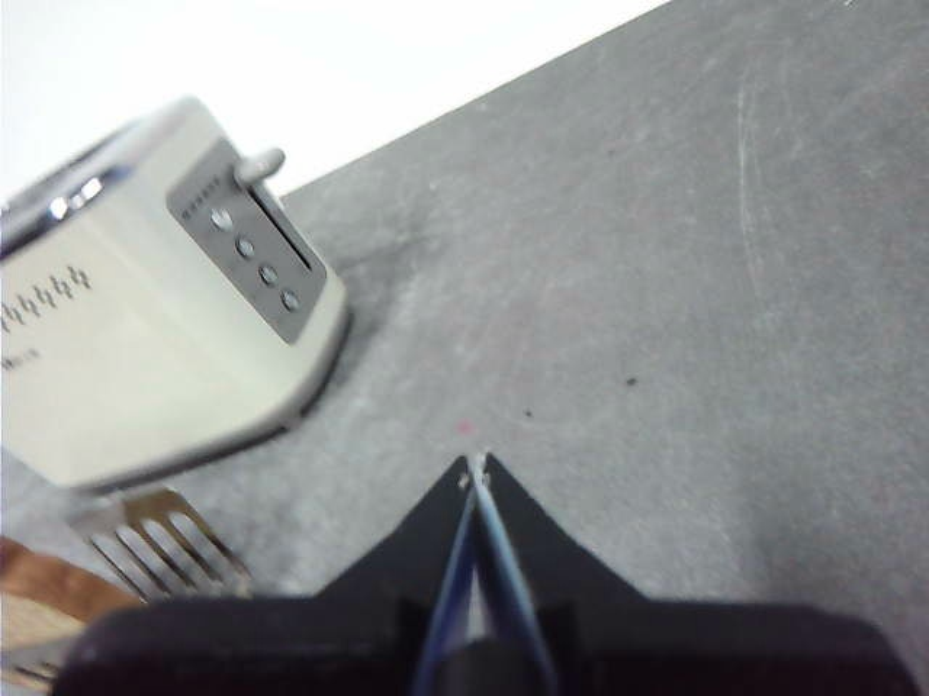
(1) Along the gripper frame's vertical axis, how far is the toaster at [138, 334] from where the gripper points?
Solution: 5.2 centimeters down
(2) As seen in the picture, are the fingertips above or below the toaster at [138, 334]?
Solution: below
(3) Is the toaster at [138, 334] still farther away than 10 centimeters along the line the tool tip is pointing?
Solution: yes
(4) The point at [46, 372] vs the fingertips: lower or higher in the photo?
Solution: higher
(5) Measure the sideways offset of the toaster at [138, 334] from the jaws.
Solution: 18.4 centimeters to the left
